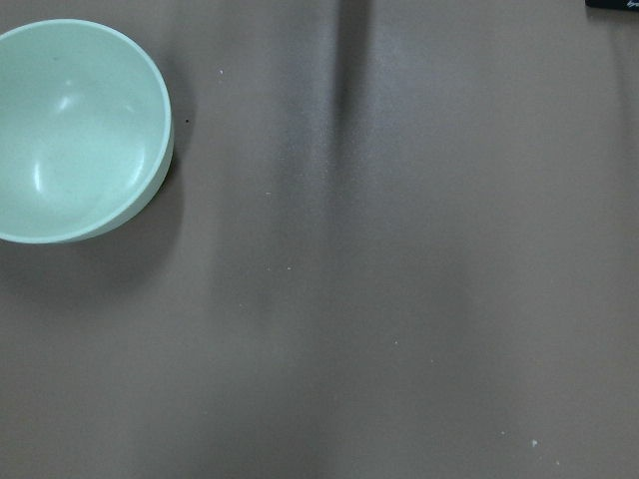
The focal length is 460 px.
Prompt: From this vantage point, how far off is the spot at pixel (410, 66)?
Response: 12.9 inches

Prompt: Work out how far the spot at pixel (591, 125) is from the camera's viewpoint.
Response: 12.6 inches

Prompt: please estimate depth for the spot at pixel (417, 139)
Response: 12.5 inches

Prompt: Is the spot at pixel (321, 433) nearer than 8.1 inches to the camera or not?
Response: No

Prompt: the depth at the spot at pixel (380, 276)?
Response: 11.8 inches

